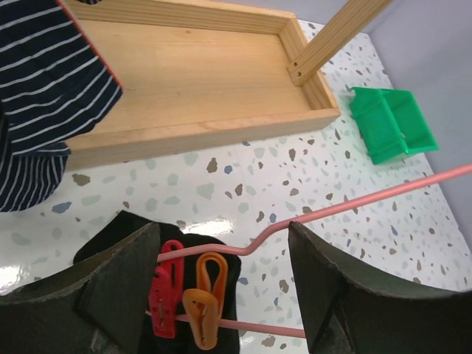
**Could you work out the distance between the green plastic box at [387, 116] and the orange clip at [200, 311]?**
~540 millimeters

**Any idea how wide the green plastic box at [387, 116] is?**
About 135 millimeters.

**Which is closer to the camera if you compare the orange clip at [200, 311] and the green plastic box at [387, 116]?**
That's the orange clip.

